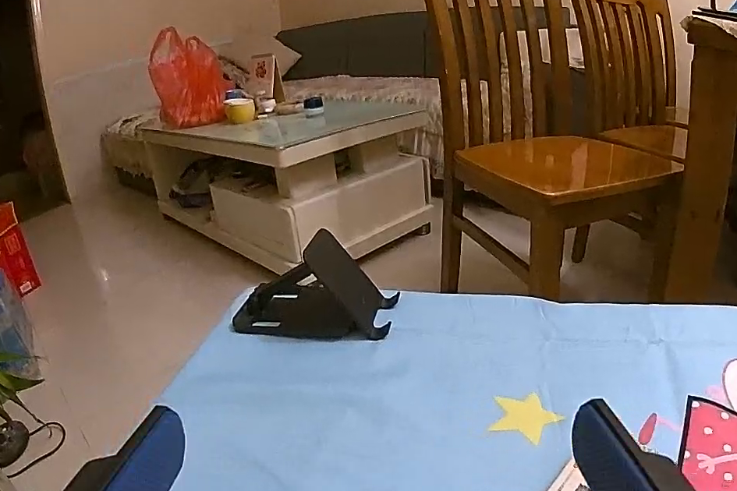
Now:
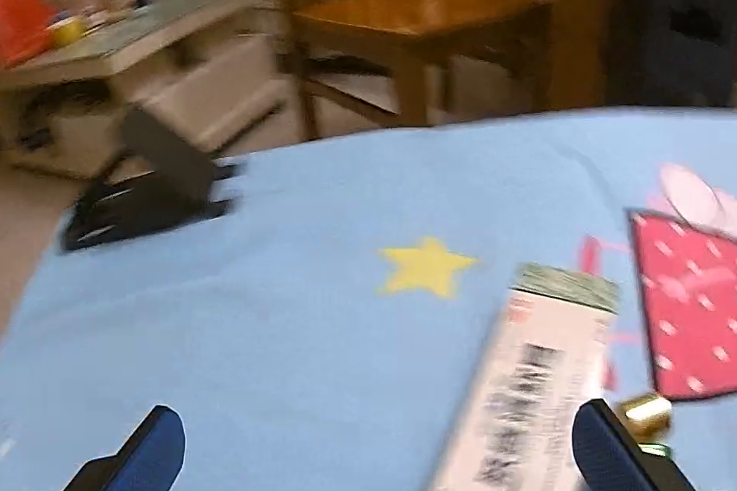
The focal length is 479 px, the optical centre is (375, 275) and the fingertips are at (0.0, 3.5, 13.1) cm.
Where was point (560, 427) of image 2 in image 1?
out of view
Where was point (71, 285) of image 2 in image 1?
[235, 363]
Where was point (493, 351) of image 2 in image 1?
[557, 486]
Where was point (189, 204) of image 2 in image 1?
[350, 324]
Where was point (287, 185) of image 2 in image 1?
[432, 327]
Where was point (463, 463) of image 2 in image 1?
out of view
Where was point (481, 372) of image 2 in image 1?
out of view
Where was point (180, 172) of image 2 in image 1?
[348, 295]
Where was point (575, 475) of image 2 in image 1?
out of view
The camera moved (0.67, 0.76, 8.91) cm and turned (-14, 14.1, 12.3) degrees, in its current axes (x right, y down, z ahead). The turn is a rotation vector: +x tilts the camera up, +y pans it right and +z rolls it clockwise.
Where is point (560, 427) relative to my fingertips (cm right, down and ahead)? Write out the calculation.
Same point in image 1: out of view, so can't triangulate
Depth by eye ≈ 15.6 cm
Right of the camera ≈ 6.6 cm
Down from the camera ≈ 5.4 cm
Offset = (right, down, depth) - fingertips = (6.6, 5.4, 15.6) - (0.0, 3.5, 13.1) = (6.6, 1.9, 2.5) cm
Between the fingers? no
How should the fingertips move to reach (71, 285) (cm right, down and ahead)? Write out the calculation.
Same point in image 1: (235, 363)
Lens distortion: too large to triangulate
Depth by eye ≈ 28.8 cm
Right of the camera ≈ -21.5 cm
Down from the camera ≈ 0.7 cm
Offset = (right, down, depth) - fingertips = (-21.5, 0.7, 28.8) - (0.0, 3.5, 13.1) = (-21.5, -2.8, 15.7) cm
Between the fingers? no
